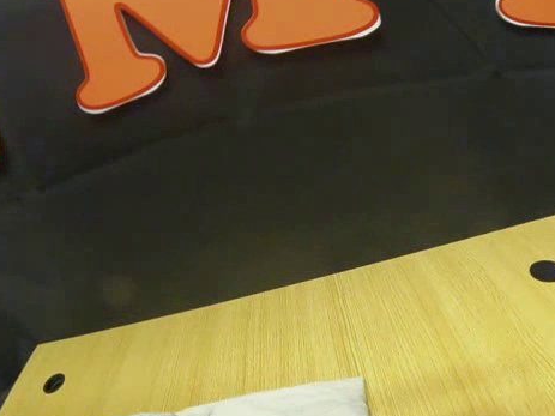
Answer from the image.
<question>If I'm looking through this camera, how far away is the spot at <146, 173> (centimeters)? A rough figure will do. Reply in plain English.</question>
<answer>Estimated at 50 cm.</answer>
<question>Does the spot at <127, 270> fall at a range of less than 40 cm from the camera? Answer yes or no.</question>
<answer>no</answer>
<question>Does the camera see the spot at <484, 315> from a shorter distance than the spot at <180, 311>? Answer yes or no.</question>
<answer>yes</answer>
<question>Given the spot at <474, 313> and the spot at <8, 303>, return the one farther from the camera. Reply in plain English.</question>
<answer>The farther one is the spot at <8, 303>.</answer>
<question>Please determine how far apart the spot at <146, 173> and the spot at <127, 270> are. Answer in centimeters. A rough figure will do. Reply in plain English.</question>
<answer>Looks like 21 cm.</answer>
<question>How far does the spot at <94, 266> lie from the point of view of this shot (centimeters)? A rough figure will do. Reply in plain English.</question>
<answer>Its depth is about 59 cm.</answer>
